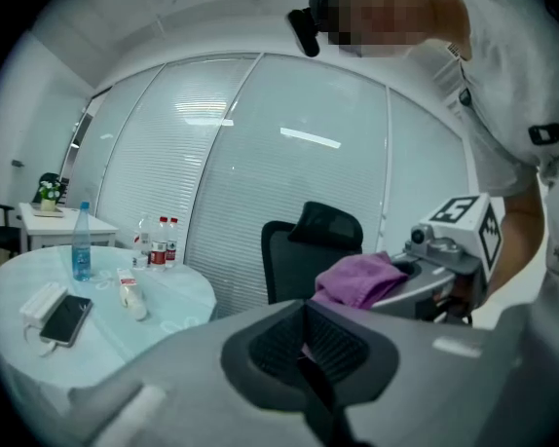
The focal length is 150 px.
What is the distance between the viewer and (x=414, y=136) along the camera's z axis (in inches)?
32.08

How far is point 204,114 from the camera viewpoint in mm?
786

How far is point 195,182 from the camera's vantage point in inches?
29.57

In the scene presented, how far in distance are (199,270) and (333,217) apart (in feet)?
2.37

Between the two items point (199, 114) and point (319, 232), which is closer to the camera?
point (319, 232)

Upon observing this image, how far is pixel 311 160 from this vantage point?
78.7cm

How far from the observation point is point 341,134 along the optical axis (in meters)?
0.80

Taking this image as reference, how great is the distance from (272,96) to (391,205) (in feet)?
3.46

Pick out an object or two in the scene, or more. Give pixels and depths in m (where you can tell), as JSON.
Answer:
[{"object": "chair", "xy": [303, 254], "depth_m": 0.569}, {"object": "cloth", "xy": [359, 279]}]

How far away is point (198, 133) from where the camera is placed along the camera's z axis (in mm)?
775

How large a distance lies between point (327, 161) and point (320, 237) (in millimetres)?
480

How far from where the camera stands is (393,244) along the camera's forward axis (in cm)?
78.3

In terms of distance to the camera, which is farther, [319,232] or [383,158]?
[383,158]

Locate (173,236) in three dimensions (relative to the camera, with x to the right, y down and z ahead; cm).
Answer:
(-45.3, 5.0, 56.6)

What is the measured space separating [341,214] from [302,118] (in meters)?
0.66

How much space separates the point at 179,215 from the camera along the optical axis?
0.73m

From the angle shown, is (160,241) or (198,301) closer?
(198,301)

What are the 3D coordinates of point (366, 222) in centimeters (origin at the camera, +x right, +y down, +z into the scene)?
(50.8, -0.9, 77.5)
